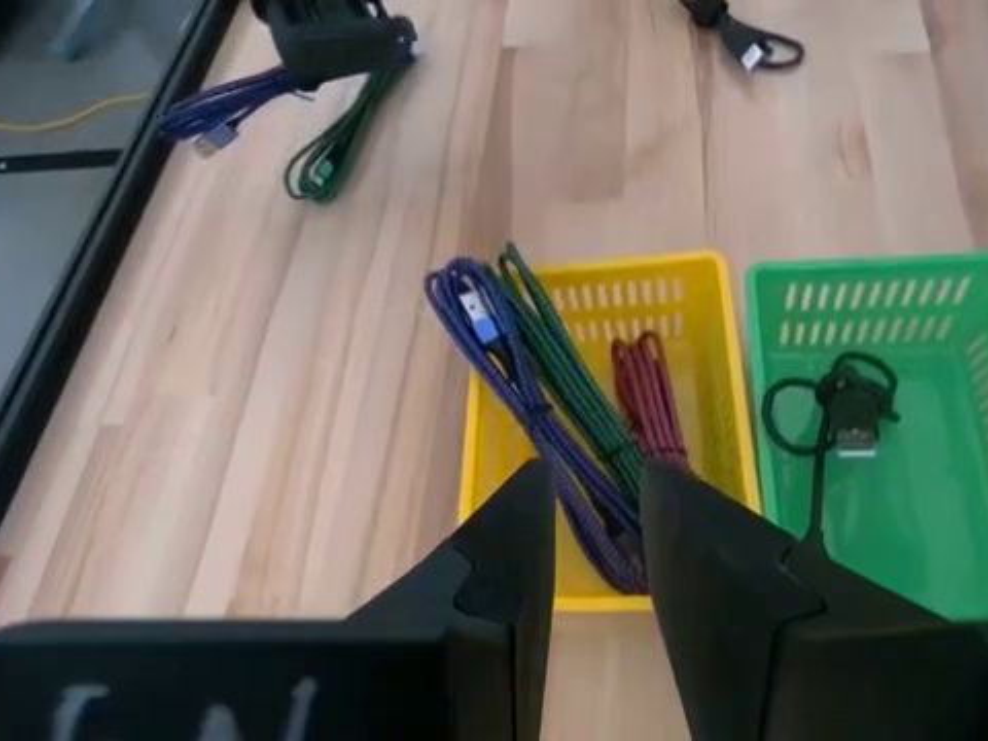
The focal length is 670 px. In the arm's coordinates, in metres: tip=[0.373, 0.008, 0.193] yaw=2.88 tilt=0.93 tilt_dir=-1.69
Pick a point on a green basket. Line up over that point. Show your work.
Green basket: at (972, 517)
Going straight down, the gripper lands at: (658, 679)
Offset right in the picture ≈ 0.136 m
Offset up in the picture ≈ 0.057 m
Picture right, in the arm's axes = (cos(yaw), sin(yaw)) = (cos(2.88), sin(2.88)) = (-0.966, 0.259)
Picture up, in the arm's axes = (-sin(yaw), cos(yaw)) = (-0.259, -0.966)
Move = offset right × picture right + offset up × picture up = 0.136 × (-0.966, 0.259) + 0.057 × (-0.259, -0.966) = (-0.146, -0.020) m
New position = tip + move = (0.373, 0.008) + (-0.146, -0.020) = (0.227, -0.012) m
Length of the move = √((-0.146)² + (-0.020)²) = 0.147 m
Already lined up (within 0.02 m)? 0.147 ≥ 0.02, so no
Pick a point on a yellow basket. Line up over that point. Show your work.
Yellow basket: at (665, 295)
Going straight down, the gripper lands at: (658, 679)
Offset right in the picture ≈ 0.020 m
Offset up in the picture ≈ 0.153 m
Picture right, in the arm's axes = (cos(yaw), sin(yaw)) = (cos(2.88), sin(2.88)) = (-0.966, 0.259)
Picture up, in the arm's axes = (-sin(yaw), cos(yaw)) = (-0.259, -0.966)
Move = offset right × picture right + offset up × picture up = 0.020 × (-0.966, 0.259) + 0.153 × (-0.259, -0.966) = (-0.059, -0.143) m
New position = tip + move = (0.373, 0.008) + (-0.059, -0.143) = (0.314, -0.135) m
Length of the move = √((-0.059)² + (-0.143)²) = 0.155 m
Already lined up (within 0.02 m)? 0.155 ≥ 0.02, so no
